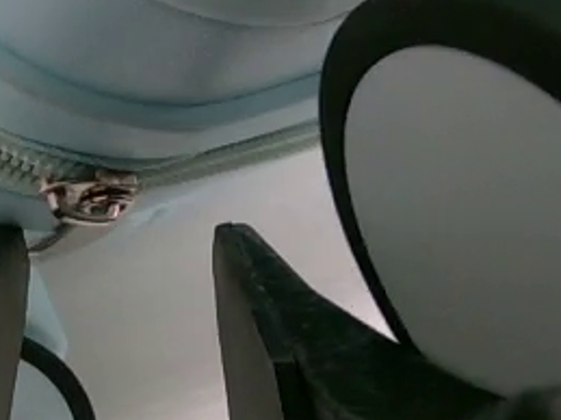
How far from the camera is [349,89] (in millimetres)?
92

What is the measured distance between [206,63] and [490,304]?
0.184 feet

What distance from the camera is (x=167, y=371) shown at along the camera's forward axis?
0.246 meters

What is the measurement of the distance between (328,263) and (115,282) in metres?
0.074

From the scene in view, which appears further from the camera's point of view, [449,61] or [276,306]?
[276,306]

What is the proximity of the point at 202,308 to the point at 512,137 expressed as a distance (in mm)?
191

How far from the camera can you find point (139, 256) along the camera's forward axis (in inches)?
9.96

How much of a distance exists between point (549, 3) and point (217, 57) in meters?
0.059

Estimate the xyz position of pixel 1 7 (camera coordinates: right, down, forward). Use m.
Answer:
(-0.036, -0.026, 0.106)

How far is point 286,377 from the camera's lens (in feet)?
0.274

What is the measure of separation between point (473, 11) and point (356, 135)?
23 mm

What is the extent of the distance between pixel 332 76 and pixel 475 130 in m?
0.020

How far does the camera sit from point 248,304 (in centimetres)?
10.7

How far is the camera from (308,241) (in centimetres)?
28.3

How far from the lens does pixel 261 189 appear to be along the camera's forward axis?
0.913 feet

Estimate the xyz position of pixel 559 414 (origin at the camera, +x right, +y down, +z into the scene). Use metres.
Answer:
(0.011, 0.008, 0.037)

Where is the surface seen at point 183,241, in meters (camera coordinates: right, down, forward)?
(-0.031, 0.009, 0.261)

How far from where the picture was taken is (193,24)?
0.113 metres

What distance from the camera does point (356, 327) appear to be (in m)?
0.100
